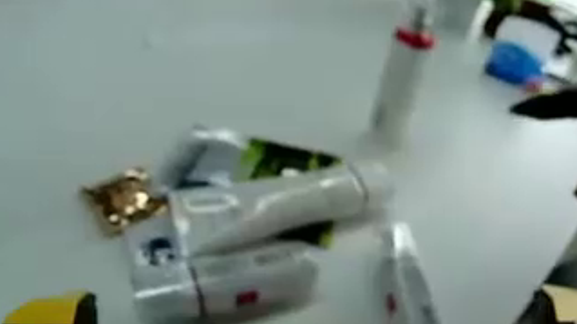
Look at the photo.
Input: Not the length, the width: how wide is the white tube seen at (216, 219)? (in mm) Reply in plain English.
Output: The span of the white tube seen at (216, 219) from edge to edge is 45 mm.
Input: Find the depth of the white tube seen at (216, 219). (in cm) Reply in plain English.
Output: The camera is separated from the white tube seen at (216, 219) by 27.8 cm.
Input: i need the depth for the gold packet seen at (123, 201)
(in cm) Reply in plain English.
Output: In camera coordinates, the gold packet seen at (123, 201) has a depth of 29.1 cm.
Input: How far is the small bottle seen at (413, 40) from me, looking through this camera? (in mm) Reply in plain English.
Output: The camera sees the small bottle seen at (413, 40) at a depth of 372 mm.
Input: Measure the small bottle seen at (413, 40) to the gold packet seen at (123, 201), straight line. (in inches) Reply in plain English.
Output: From the small bottle seen at (413, 40) to the gold packet seen at (123, 201) it is 12.3 in.
